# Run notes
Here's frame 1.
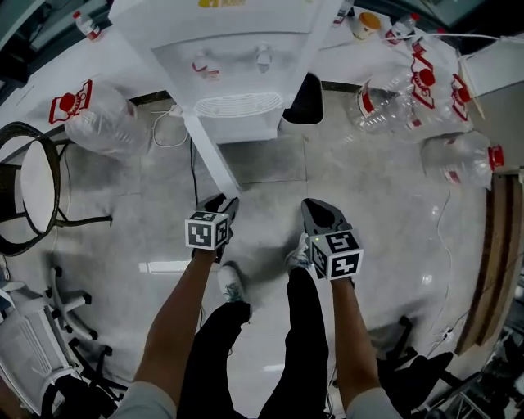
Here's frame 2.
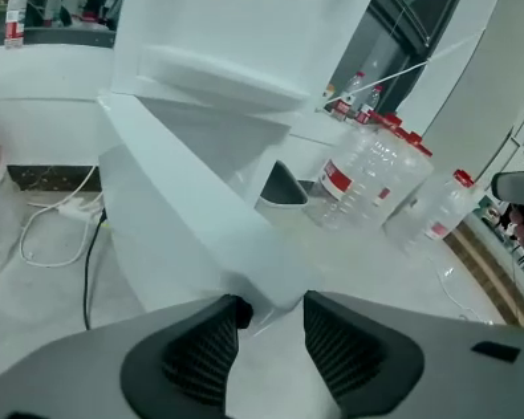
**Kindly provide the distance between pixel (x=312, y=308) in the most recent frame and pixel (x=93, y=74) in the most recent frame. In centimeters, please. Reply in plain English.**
Roughly 60.9cm.

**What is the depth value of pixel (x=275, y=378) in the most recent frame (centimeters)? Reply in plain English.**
The depth is 36.9cm.

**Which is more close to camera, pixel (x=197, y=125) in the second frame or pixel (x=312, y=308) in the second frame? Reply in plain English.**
Pixel (x=312, y=308) in the second frame is nearer the lens.

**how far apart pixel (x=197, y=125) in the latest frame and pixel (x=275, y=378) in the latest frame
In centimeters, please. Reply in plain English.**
Somewhere around 53.7cm.

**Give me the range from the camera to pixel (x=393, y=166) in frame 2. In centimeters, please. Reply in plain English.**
67.0cm.

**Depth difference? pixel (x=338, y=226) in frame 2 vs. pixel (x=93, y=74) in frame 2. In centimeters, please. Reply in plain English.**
Pixel (x=338, y=226) in frame 2 is farther by 49.7cm.

